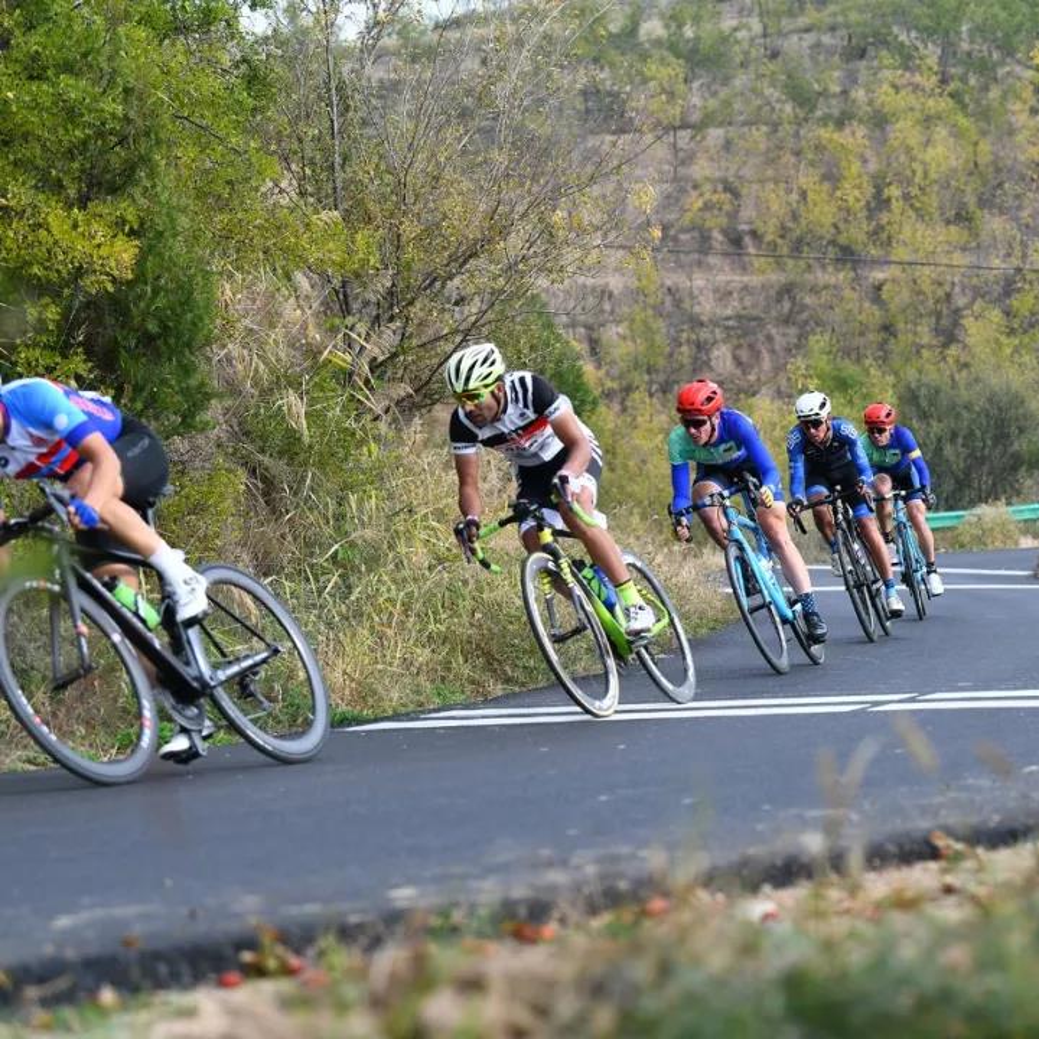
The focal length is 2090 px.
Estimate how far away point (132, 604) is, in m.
8.852
